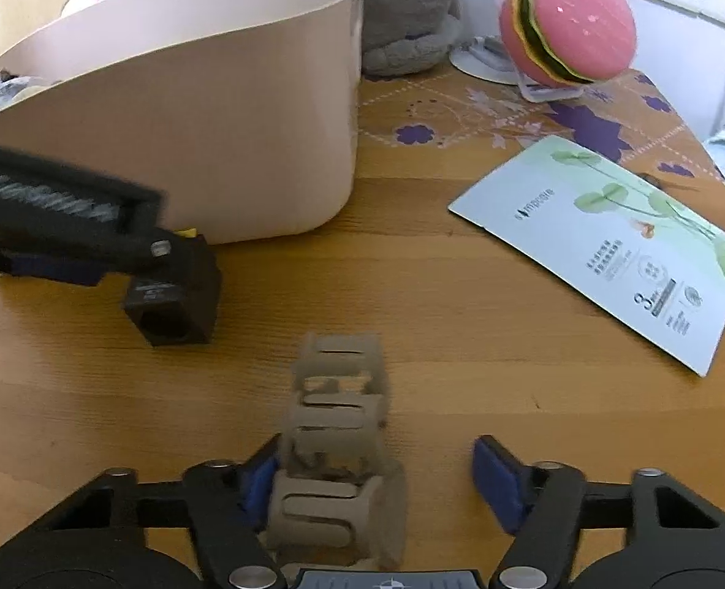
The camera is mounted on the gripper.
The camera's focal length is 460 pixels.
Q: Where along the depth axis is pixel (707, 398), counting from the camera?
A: 152 mm
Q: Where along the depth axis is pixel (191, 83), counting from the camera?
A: 148 mm
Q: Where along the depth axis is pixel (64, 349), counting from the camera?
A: 200 mm
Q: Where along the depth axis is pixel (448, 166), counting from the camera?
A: 259 mm
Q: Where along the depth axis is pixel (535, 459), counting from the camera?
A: 149 mm
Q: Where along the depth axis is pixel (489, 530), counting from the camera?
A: 135 mm
